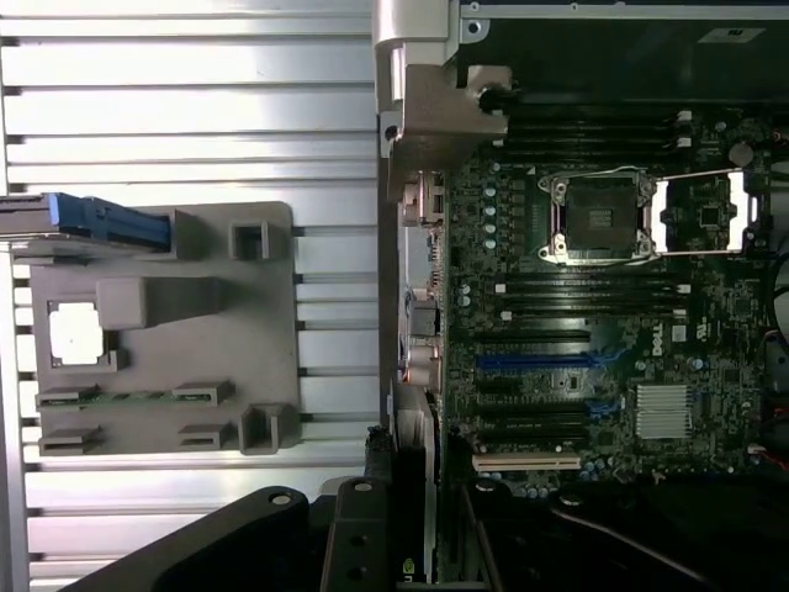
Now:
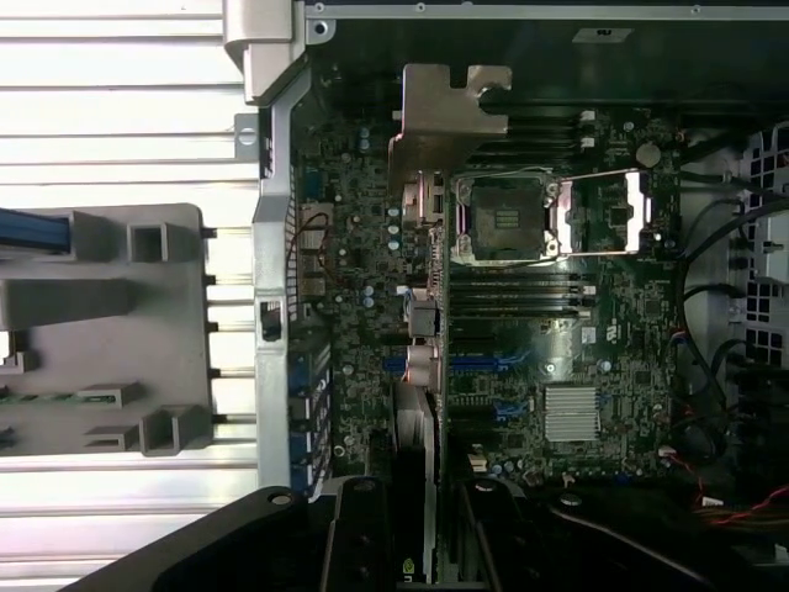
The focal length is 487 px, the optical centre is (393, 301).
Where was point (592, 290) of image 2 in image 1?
[687, 289]
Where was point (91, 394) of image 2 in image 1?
[186, 392]
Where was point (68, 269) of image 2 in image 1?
[165, 267]
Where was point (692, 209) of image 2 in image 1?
[781, 208]
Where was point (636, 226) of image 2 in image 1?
[740, 225]
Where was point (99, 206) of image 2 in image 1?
[195, 204]
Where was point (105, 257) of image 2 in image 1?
[198, 255]
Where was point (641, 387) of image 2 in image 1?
[730, 385]
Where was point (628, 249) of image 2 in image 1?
[730, 248]
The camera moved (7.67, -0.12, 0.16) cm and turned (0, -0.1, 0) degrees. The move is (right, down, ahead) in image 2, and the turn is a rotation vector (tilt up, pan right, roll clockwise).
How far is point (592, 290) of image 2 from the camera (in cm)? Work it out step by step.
Match in image 1: (687, 289)
Lens distortion: small
Without the rotation = (687, 289) rotated by (0, 0.1, 0) degrees = (688, 289)
Parallax in x = 688 - 592 = 96 px
Pixels from centre = 688 - 393 = 295 px
Depth = (focal length * move right - pixels from centre * move ahead) / parallax = (487 * 7.67 - 295 * 0.16) / 96 = (3735.29 - 47.2) / 96 = 3688.09 / 96 = 38.4 cm
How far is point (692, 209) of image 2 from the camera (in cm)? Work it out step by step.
Match in image 1: (781, 208)
Lens distortion: small
Without the rotation = (781, 208) rotated by (0, 0.1, 0) degrees = (782, 208)
Parallax in x = 782 - 692 = 90 px
Pixels from centre = 782 - 393 = 389 px
Depth = (focal length * move right - pixels from centre * move ahead) / parallax = (487 * 7.67 - 389 * 0.16) / 90 = (3735.29 - 62.24) / 90 = 3673.05 / 90 = 40.8 cm
